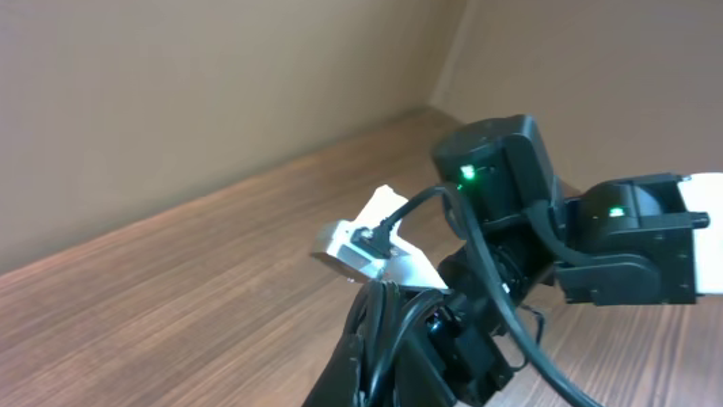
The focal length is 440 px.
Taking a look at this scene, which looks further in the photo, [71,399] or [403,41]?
[403,41]

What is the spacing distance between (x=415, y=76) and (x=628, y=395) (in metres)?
0.701

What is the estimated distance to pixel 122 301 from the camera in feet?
1.632

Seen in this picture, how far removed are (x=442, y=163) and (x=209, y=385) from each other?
336mm

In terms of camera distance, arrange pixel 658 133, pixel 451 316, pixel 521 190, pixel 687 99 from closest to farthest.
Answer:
pixel 451 316
pixel 521 190
pixel 687 99
pixel 658 133

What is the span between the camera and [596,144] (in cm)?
87.5

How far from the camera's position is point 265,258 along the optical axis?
23.21 inches

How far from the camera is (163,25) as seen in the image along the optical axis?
48.2cm

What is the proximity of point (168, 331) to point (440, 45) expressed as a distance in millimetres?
779

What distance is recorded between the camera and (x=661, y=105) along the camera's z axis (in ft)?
2.551

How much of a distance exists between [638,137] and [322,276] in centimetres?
67.0

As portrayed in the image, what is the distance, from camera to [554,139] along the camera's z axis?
3.048ft

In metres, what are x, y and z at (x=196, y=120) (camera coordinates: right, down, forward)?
(-0.217, -0.110, 0.587)

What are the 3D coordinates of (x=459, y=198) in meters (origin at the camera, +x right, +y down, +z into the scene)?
(0.063, -0.003, 0.281)

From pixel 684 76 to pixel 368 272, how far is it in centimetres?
78.5

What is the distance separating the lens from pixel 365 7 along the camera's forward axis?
71.0 cm

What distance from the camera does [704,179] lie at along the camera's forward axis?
258 mm

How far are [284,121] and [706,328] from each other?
75.2 centimetres

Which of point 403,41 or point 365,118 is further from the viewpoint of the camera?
point 365,118

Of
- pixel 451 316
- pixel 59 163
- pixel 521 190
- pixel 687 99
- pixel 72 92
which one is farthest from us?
pixel 687 99

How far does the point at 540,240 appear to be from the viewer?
0.917 ft

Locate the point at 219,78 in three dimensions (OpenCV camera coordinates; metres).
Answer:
(-0.184, -0.163, 0.576)

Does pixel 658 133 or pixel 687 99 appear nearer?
pixel 687 99
